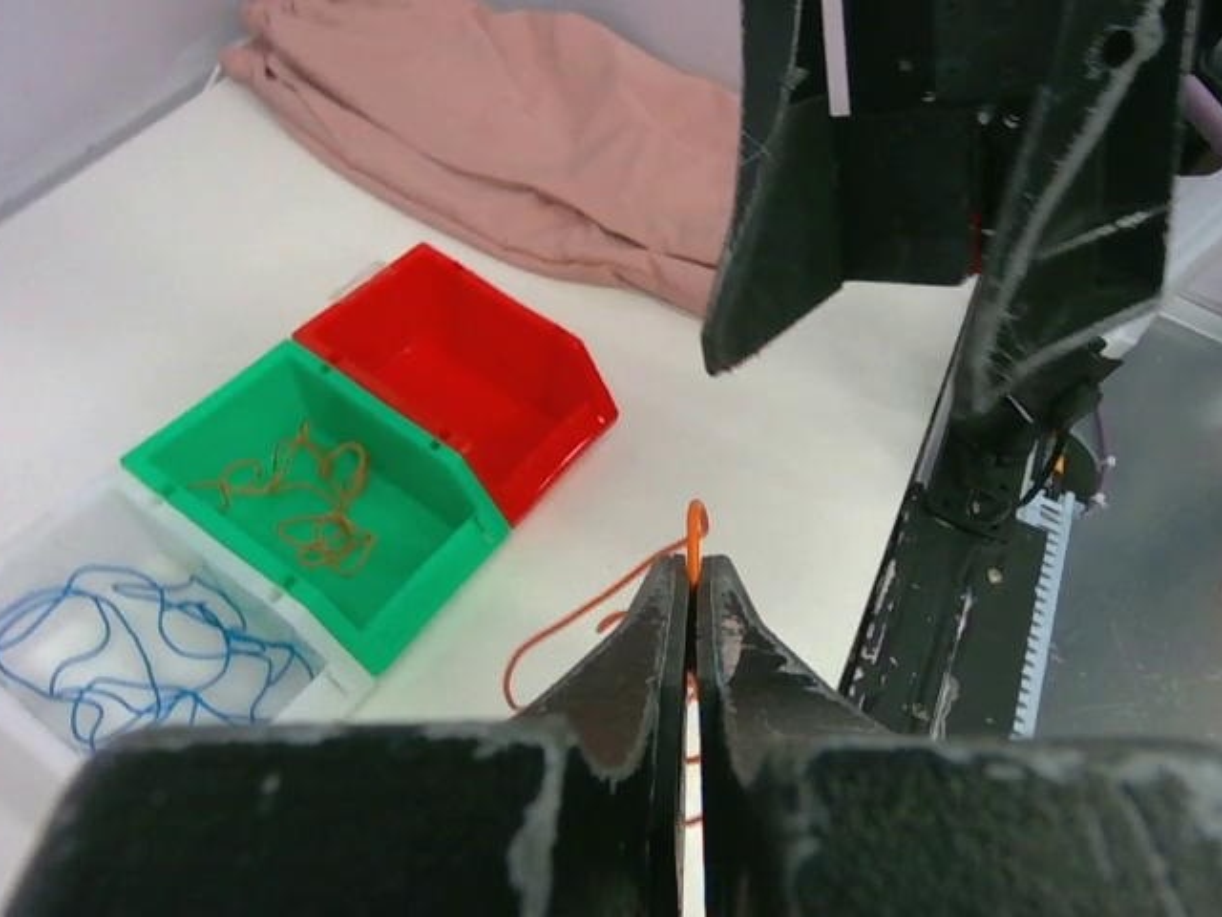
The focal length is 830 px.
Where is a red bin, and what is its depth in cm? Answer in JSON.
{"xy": [455, 363], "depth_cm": 62.4}
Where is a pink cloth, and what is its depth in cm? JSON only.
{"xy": [512, 115], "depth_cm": 75.9}
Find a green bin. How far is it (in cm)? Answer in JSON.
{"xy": [436, 554], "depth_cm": 49.5}
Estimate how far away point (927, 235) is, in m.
0.243
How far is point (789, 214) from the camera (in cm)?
22.4
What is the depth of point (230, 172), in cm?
68.3
